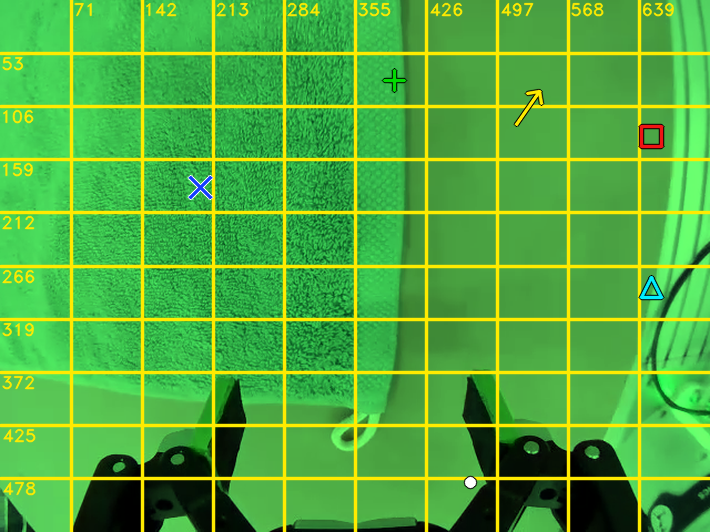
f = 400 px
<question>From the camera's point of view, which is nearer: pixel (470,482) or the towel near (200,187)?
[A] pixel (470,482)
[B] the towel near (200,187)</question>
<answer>[B] the towel near (200,187)</answer>
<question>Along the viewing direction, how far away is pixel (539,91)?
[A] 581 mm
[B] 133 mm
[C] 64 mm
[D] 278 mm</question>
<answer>[B] 133 mm</answer>
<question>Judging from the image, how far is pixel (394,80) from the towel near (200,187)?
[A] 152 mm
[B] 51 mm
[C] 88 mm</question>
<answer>[C] 88 mm</answer>
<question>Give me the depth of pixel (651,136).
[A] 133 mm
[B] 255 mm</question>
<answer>[A] 133 mm</answer>
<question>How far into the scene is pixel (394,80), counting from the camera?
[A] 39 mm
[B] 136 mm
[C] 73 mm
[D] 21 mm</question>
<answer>[B] 136 mm</answer>
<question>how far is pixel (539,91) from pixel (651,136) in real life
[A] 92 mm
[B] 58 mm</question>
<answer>[B] 58 mm</answer>
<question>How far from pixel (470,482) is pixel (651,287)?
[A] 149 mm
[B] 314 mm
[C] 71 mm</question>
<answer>[A] 149 mm</answer>
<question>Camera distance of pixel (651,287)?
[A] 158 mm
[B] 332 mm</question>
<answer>[A] 158 mm</answer>
